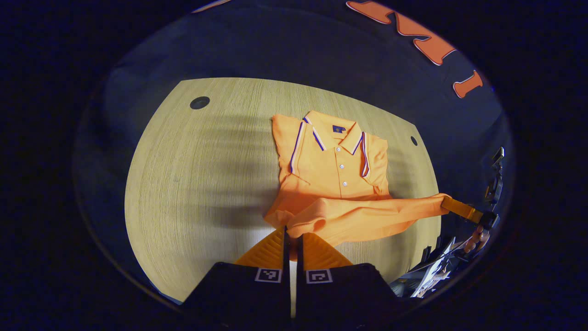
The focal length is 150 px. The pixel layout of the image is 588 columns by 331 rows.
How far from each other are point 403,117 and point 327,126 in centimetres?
51.6

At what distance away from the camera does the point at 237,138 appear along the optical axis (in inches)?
11.95

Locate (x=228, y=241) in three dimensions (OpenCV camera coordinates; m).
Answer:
(-0.118, 0.149, 0.213)

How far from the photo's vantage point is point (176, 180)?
0.750ft

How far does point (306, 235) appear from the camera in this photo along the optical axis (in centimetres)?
12.9

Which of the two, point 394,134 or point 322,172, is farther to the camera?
point 394,134

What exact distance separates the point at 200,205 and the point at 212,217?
34mm

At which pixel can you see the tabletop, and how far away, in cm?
(206, 184), 24.6 cm

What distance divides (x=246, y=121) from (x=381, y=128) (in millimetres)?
458

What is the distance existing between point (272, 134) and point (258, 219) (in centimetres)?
21.3

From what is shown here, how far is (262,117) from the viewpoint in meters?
0.343

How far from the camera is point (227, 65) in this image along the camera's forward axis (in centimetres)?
30.8

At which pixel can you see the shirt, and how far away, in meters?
(337, 179), 0.320 meters

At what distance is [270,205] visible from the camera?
0.863 ft

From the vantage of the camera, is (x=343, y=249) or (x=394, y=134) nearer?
(x=343, y=249)

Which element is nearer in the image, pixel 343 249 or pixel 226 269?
pixel 226 269

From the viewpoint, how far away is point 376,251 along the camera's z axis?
26.2cm

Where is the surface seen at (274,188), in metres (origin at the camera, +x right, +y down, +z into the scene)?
(-0.037, 0.045, 0.279)

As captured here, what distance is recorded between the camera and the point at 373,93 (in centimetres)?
42.7
